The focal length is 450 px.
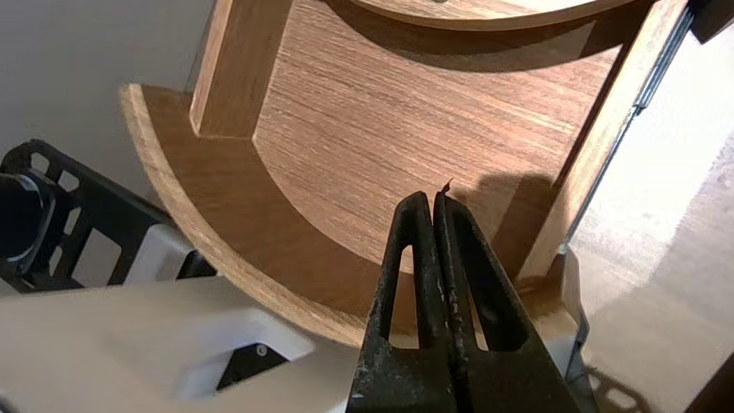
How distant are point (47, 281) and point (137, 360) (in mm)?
339

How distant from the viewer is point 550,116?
0.294 meters

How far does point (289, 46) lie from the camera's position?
0.376 metres

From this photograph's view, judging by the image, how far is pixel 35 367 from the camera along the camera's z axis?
0.190 m

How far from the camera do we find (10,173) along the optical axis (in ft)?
1.593

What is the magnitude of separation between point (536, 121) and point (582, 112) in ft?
0.094

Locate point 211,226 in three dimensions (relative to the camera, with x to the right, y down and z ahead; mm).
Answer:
(-105, 14, 306)

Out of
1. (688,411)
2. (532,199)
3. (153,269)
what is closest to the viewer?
(532,199)

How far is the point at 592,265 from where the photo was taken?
2.522 ft

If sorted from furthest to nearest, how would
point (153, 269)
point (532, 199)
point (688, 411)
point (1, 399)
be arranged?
point (688, 411), point (153, 269), point (532, 199), point (1, 399)

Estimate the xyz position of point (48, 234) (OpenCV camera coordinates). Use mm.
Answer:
(-331, 30, 472)

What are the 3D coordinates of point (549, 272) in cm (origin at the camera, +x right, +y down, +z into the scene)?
(10.8, 3.9, 26.0)

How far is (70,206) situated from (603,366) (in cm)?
83.7

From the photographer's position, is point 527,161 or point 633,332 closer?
point 527,161

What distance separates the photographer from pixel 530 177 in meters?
0.303

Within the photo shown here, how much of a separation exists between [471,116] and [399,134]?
57mm

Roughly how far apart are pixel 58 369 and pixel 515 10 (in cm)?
25.7

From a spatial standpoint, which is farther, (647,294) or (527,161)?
(647,294)

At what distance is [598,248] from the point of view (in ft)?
2.503

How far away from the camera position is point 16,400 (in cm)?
16.9

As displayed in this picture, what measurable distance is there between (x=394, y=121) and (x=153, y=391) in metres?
0.239

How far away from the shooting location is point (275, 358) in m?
0.391
